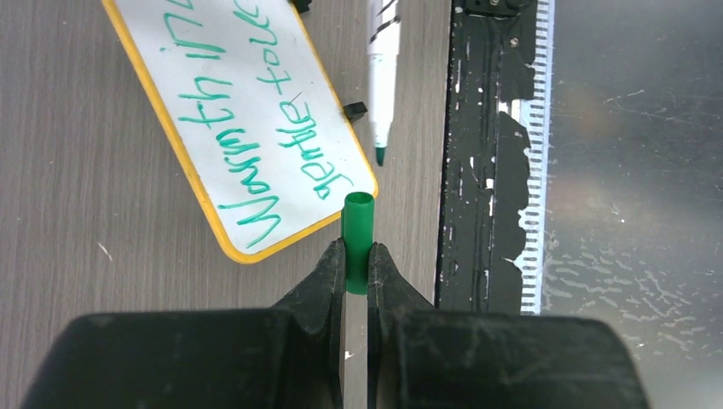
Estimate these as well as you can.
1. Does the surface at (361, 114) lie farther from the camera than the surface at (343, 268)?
yes
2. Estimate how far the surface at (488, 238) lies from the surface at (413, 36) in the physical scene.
26.0cm
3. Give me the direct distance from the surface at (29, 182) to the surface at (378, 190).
38.4cm
